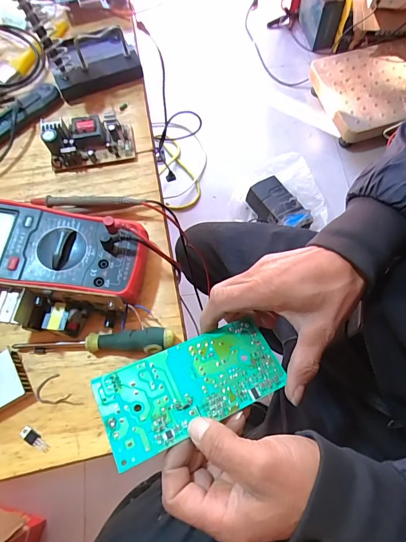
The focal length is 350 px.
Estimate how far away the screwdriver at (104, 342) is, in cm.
34.6
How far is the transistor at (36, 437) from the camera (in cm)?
32.2
